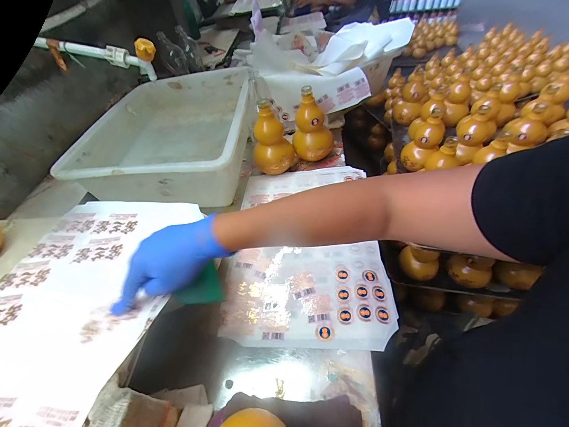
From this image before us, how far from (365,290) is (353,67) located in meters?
0.583

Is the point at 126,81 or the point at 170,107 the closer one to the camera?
the point at 170,107

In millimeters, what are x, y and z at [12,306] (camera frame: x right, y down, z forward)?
(-360, 123, 353)

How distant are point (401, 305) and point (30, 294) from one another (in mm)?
910

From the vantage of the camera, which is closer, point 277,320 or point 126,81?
point 277,320

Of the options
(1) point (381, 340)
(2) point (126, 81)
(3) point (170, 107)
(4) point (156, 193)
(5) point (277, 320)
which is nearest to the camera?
(1) point (381, 340)

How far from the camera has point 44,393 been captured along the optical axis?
10.93 inches

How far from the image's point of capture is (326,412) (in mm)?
295

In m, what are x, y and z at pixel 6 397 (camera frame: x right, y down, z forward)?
(-0.290, 0.192, 0.278)

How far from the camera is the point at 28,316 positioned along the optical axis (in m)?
0.341

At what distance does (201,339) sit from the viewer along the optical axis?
434mm

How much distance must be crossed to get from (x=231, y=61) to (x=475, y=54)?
4.328 ft

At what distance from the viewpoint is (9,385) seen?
0.940 feet

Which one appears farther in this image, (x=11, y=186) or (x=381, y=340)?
(x=11, y=186)

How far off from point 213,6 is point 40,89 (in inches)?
58.62

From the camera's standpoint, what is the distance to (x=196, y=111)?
780 millimetres

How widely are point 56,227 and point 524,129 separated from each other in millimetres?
1034

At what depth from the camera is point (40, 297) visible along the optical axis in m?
0.358

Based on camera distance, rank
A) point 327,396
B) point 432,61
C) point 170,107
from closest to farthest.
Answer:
point 327,396
point 170,107
point 432,61

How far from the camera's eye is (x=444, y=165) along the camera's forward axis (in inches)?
23.36

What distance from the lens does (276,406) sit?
12.32 inches

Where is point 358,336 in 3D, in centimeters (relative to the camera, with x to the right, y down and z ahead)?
(10.9, 18.1, 39.1)

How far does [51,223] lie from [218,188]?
0.959 feet
